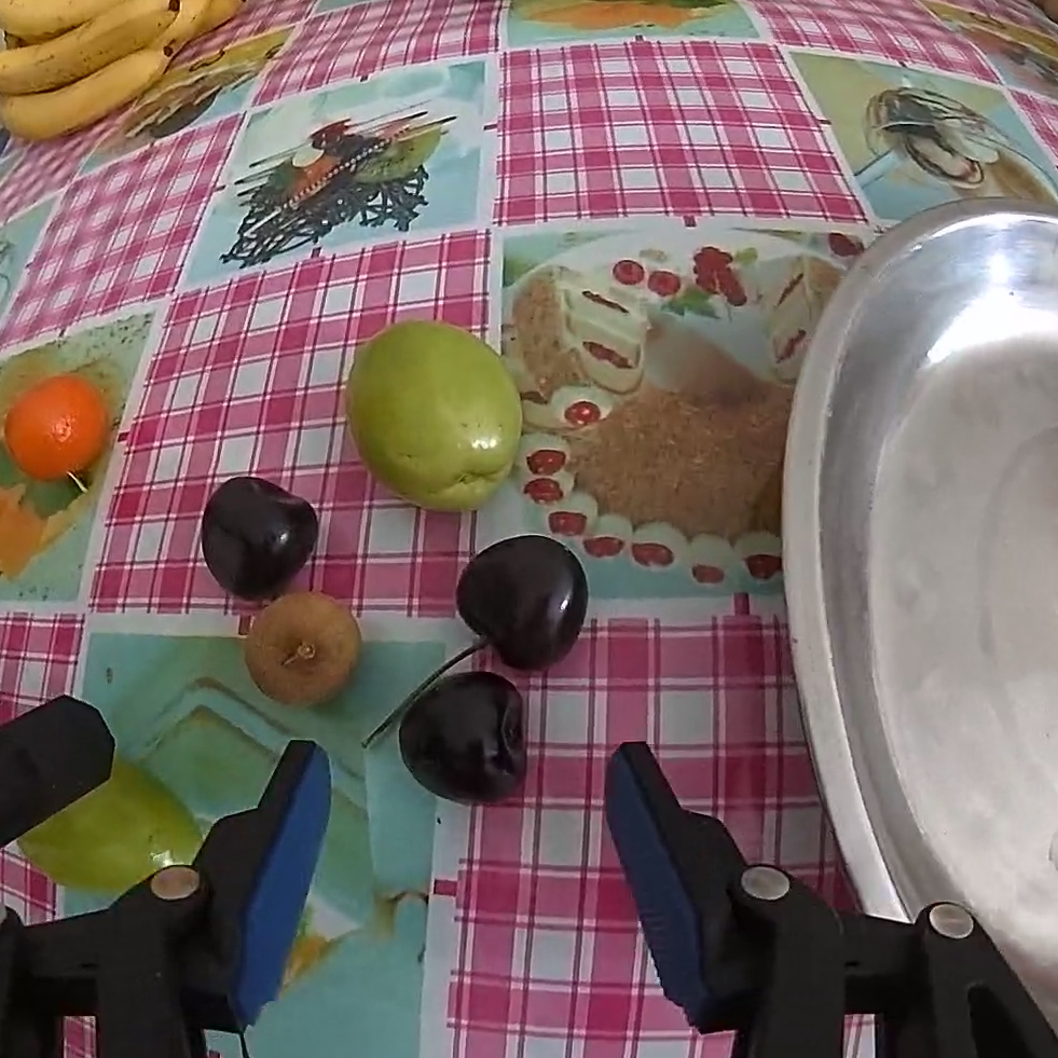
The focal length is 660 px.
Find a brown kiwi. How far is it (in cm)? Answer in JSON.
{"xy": [305, 643], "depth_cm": 13.4}
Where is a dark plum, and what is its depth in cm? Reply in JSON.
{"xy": [258, 531], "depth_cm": 14.6}
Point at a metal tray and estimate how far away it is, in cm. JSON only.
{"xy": [1001, 657], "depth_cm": 11.6}
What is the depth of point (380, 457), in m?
0.138
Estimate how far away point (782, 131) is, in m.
0.173
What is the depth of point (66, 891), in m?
0.154
